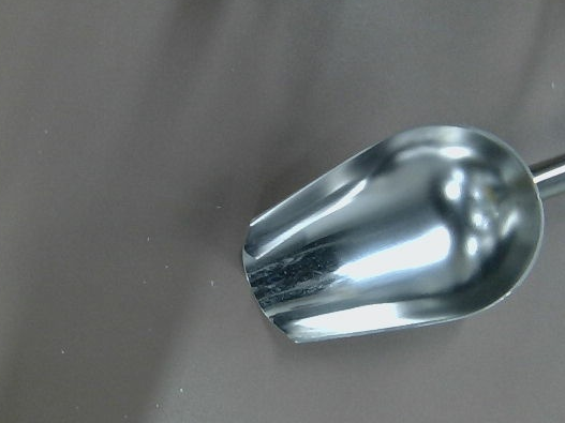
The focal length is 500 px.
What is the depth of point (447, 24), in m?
0.28
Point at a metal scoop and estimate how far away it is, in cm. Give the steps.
Position in the image: (418, 232)
Edge pixels: (243, 255), (542, 207)
Size in the image = sqrt((542 - 243)**2 + (255 - 207)**2) = 303 px
True size ~ 15.0 cm
Depth = focal length * true size / size in the image = 500 * 15.0 / 303 = 24.8 cm
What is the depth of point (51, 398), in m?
0.28
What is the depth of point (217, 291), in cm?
28.1
